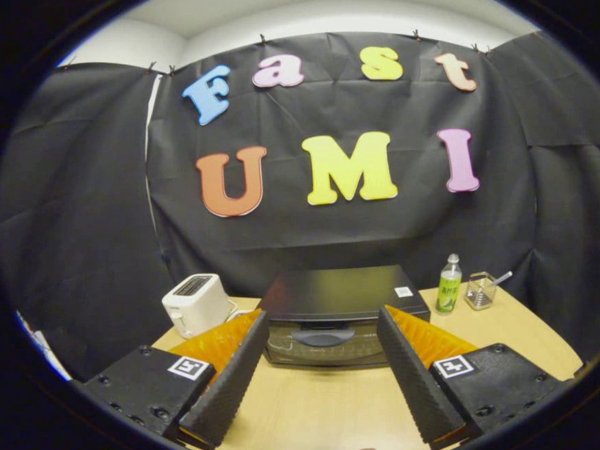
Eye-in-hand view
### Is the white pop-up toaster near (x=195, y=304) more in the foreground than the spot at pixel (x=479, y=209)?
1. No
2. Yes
2.

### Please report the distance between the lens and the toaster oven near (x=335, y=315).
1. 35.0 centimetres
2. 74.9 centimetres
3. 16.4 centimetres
1.

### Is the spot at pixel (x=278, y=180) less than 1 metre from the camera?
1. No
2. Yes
2.

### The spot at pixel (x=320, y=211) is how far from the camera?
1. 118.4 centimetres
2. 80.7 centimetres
2.

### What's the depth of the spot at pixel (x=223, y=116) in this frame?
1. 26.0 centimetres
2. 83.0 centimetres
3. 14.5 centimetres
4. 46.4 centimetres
2.

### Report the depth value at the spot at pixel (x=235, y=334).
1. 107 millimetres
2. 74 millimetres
1.

